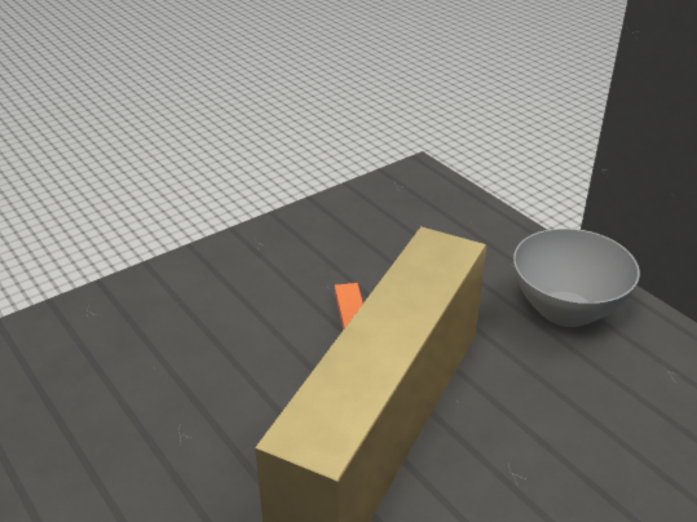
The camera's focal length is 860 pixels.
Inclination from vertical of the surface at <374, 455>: 0°
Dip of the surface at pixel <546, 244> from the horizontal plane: 70°
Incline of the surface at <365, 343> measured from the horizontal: 0°
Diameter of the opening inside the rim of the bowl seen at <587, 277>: 10 centimetres
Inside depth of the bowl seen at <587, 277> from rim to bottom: 5 centimetres
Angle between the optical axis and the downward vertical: 53°
